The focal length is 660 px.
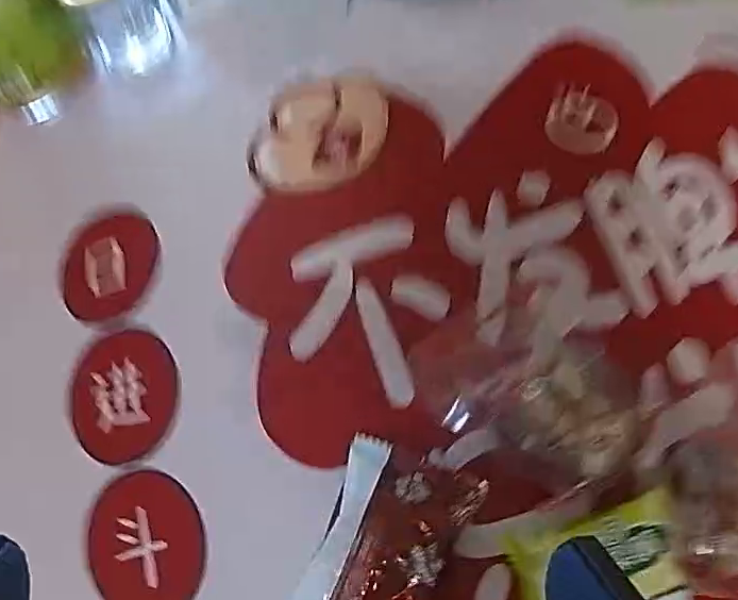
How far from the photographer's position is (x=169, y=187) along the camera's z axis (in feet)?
1.004

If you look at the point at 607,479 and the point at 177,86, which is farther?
the point at 177,86

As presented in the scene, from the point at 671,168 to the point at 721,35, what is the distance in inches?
4.39

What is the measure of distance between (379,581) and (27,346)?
19.6cm

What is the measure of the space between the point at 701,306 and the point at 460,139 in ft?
0.428

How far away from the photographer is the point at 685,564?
0.188 metres

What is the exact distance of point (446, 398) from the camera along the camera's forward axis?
0.249 meters

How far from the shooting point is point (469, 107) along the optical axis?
30.3 cm

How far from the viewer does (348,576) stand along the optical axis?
21.2 centimetres

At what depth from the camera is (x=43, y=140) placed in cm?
33.4

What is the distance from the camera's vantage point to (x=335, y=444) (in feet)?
0.804

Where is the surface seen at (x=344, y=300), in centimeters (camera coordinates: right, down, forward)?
(-1.0, 0.0, 27.0)

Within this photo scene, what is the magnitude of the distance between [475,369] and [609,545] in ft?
0.266

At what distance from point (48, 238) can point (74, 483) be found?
12.9 cm

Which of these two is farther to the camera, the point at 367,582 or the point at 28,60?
the point at 28,60

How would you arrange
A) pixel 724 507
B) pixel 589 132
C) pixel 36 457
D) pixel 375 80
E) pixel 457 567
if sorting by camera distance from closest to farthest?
pixel 724 507, pixel 457 567, pixel 36 457, pixel 589 132, pixel 375 80

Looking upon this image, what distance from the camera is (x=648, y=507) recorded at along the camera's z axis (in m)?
0.205

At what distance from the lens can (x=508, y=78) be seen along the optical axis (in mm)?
309

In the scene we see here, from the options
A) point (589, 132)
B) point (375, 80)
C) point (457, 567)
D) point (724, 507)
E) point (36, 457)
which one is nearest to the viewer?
point (724, 507)

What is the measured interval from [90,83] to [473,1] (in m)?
0.224

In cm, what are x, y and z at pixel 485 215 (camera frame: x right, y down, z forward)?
(5.1, -3.7, 27.9)

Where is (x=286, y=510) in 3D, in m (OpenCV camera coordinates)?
(-0.030, 0.079, 0.237)
